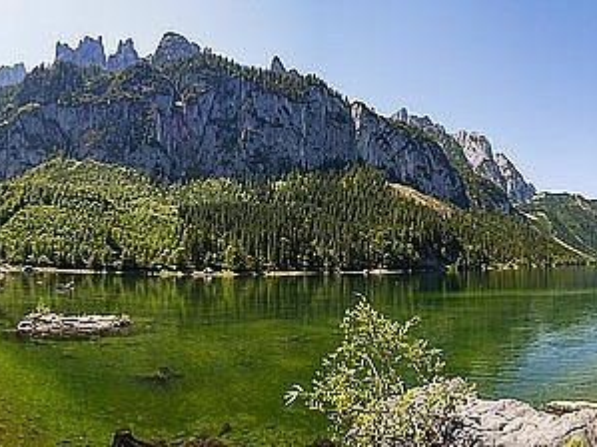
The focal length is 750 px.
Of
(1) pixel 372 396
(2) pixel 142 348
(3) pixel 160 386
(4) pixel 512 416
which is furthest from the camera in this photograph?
(2) pixel 142 348

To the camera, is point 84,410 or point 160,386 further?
point 160,386

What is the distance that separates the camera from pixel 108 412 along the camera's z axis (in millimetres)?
44246

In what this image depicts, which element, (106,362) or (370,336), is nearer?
(370,336)

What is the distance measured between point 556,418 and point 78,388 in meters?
31.9

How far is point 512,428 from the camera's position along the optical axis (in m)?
31.9

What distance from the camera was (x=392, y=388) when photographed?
26892 mm

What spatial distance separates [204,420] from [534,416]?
1861cm

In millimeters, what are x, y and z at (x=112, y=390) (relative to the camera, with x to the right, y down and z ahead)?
(-12832, 11534, 50627)

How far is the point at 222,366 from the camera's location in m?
61.2

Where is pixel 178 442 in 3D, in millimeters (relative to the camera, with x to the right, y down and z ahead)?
(-6222, 11332, 38341)

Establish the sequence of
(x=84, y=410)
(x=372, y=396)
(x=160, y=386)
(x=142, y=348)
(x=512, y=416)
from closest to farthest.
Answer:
(x=372, y=396) < (x=512, y=416) < (x=84, y=410) < (x=160, y=386) < (x=142, y=348)

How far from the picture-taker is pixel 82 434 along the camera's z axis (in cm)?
3871

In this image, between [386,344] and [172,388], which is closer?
[386,344]

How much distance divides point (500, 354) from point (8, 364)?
44.2m

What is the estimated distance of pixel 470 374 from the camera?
6173 centimetres

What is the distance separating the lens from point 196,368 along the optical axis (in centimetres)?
5994

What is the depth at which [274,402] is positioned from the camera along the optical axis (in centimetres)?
4864

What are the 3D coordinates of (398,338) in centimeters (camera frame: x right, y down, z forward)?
(349, 408, 2727)

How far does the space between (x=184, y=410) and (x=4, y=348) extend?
28.0m

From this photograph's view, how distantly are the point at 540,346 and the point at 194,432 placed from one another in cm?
4791

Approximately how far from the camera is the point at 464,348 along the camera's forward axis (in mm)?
75507

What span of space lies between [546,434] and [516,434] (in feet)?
4.93
